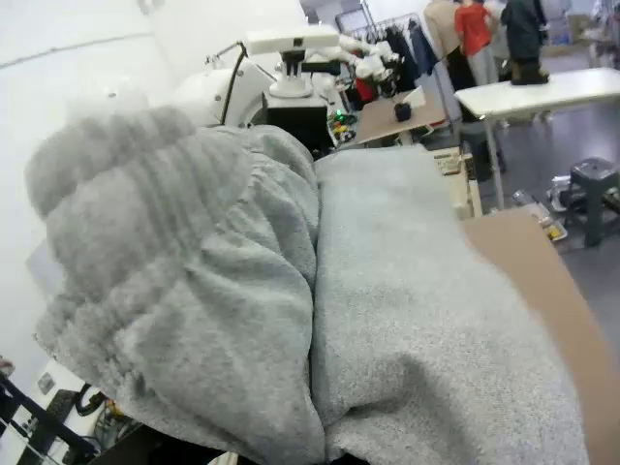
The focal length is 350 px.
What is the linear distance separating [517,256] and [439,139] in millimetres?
3320

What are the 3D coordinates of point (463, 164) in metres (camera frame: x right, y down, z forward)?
(0.833, -0.412, 1.751)

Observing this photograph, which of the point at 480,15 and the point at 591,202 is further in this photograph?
the point at 480,15

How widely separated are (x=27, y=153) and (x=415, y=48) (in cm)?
412.5

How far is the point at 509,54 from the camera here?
3.164m

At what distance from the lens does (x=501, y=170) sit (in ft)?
8.964

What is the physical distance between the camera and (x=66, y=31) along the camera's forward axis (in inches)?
98.44

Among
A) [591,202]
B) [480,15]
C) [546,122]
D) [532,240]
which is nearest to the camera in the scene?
[532,240]

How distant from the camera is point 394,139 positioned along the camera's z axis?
7.194 feet

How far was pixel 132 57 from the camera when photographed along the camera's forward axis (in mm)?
3415

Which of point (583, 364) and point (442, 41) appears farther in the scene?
point (442, 41)

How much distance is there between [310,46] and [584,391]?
0.520 meters

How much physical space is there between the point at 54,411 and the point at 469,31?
4.271 m

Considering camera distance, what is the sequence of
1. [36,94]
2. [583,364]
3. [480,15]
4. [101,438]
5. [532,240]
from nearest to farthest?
[583,364] < [532,240] < [101,438] < [36,94] < [480,15]

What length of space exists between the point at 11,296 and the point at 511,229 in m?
2.870

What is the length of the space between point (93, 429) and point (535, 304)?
1.114 metres

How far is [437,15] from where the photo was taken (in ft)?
10.639

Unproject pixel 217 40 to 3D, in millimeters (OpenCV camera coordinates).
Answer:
(-1175, -2523, 3814)

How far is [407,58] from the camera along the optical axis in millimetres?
3499

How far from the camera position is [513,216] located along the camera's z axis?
71.8 cm

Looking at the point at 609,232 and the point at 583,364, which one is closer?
the point at 583,364

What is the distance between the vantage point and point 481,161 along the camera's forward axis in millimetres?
2680

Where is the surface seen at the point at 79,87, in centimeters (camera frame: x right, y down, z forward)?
(-227.5, -150.2, 268.6)
